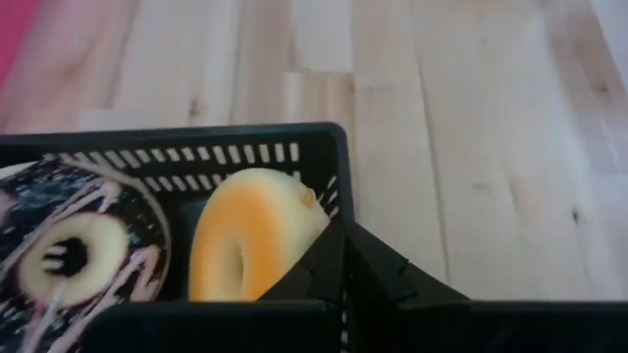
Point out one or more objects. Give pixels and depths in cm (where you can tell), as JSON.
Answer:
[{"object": "plain donut", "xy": [249, 230]}, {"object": "black basket", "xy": [324, 147], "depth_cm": 14.0}]

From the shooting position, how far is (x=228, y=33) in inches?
8.88

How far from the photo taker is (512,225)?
17.6cm

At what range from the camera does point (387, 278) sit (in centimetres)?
6.6

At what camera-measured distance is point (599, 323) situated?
3.5cm

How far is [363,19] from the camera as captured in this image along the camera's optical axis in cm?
23.0

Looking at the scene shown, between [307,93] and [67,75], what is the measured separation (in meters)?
0.16

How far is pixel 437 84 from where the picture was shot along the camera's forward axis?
0.21m

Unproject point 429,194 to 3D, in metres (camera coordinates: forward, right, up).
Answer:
(0.183, 0.065, -0.008)

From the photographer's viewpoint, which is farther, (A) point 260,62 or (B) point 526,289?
(A) point 260,62

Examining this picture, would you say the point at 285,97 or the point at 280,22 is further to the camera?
the point at 280,22

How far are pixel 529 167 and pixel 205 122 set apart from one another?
0.20 meters

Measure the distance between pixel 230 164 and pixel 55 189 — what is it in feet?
0.23

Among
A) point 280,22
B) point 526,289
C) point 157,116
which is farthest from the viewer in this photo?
point 280,22

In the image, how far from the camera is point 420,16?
0.23 m

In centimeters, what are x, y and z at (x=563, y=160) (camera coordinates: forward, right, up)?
(19.0, 15.0, 1.2)

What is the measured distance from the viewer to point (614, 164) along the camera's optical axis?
189 millimetres

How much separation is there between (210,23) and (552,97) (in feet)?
0.79
